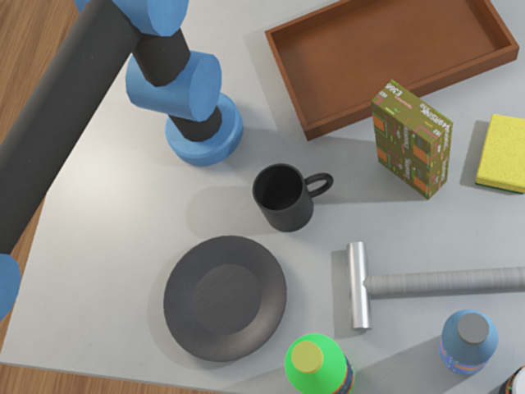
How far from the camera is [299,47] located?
3.167 feet

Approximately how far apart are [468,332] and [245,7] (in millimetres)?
656

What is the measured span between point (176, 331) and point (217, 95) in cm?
32.1

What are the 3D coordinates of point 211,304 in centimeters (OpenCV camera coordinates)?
(-6.9, 14.6, 83.2)

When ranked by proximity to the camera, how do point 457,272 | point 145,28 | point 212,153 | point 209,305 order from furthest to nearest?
point 212,153 > point 209,305 > point 457,272 > point 145,28

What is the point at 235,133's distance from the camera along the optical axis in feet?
2.950

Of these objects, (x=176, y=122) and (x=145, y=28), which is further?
(x=176, y=122)

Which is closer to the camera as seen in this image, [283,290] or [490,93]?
[283,290]

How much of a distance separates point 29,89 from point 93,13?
59.56 inches

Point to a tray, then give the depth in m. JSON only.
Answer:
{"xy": [381, 49], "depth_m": 0.929}

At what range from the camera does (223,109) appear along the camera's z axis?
0.913 meters

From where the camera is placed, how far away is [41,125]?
0.648 meters

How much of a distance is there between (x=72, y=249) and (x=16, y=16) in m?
1.567

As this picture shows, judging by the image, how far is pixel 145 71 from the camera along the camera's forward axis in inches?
29.82

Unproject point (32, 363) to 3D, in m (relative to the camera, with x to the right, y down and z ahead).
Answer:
(-0.323, 0.233, 0.863)

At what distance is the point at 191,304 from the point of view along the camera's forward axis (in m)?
0.837

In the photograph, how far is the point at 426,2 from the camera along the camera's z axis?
0.944 m

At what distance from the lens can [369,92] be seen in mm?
905
